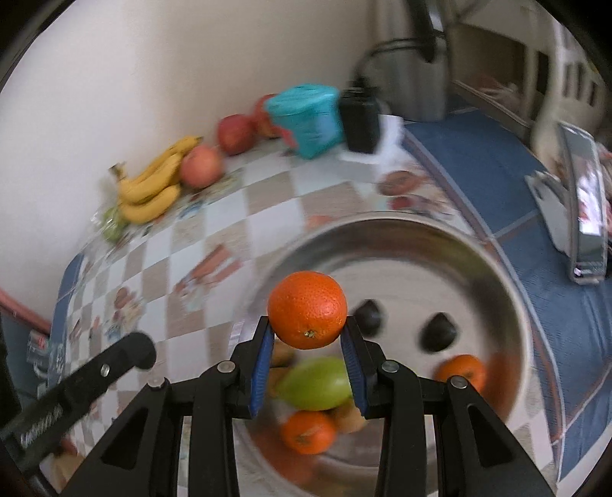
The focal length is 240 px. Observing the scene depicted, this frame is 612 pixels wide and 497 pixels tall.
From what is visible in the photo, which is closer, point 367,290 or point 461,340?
point 461,340

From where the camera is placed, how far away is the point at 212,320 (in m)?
0.23

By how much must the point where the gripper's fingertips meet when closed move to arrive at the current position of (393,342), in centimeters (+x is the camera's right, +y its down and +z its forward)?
(6.8, 2.6, 3.8)

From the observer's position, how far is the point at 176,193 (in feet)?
1.14

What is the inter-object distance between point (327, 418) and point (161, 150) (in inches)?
21.23

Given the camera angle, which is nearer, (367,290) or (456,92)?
(367,290)

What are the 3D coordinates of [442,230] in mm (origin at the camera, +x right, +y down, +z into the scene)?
(109, -26, 162)

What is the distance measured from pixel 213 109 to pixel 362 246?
0.40m

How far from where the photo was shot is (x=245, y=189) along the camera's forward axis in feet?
1.01

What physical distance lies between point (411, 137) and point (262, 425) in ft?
1.22

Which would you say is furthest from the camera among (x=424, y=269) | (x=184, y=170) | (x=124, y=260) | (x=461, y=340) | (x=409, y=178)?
(x=124, y=260)

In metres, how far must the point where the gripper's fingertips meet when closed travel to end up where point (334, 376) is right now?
0.04

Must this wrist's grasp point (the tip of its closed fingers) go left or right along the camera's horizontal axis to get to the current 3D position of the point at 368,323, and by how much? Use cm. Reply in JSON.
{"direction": "right", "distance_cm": 4.6}

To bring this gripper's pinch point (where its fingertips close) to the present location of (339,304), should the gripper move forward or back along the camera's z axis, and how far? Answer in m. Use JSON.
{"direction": "back", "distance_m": 0.026}

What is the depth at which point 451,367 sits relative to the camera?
12.4 centimetres

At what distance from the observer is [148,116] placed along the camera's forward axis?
0.32 metres

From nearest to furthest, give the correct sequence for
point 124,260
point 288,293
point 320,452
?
point 288,293 → point 320,452 → point 124,260

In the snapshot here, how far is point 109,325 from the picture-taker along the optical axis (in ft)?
0.94

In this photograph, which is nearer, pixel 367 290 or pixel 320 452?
pixel 320 452

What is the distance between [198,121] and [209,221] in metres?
0.25

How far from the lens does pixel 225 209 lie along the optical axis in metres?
0.30

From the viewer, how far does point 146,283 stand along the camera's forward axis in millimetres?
291

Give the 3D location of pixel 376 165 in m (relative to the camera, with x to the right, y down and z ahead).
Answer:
(0.077, -0.104, 0.227)

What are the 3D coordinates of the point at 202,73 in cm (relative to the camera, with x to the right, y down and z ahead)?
(-18.9, -34.9, 29.5)

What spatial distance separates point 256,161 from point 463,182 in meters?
0.29

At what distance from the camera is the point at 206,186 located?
34.5 centimetres

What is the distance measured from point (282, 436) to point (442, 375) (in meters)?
0.13
